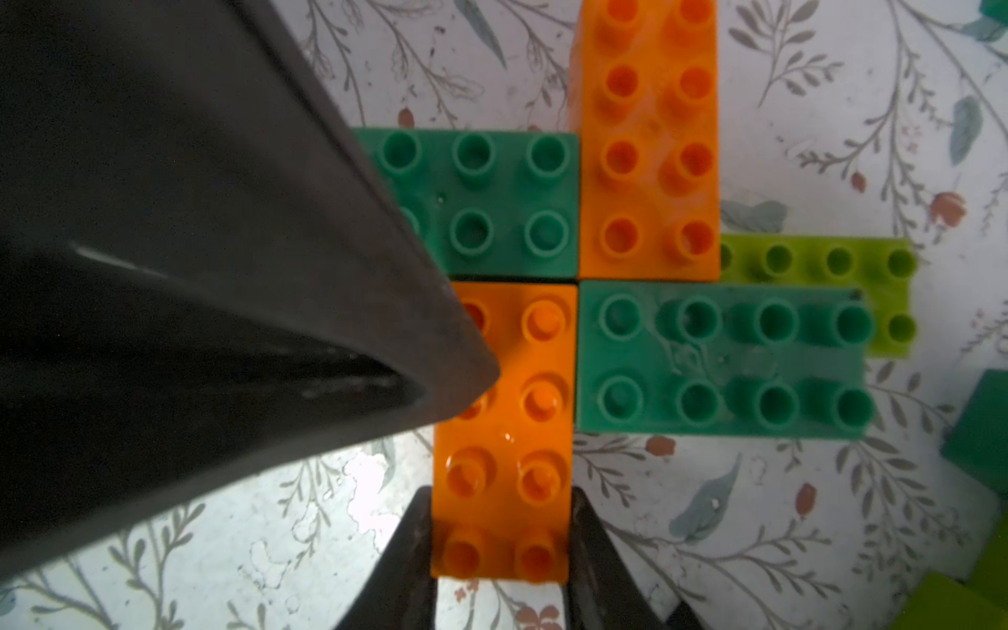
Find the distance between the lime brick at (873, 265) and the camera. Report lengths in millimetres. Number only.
102

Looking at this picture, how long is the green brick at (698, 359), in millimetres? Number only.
68

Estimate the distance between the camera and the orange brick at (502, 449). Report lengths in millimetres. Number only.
85

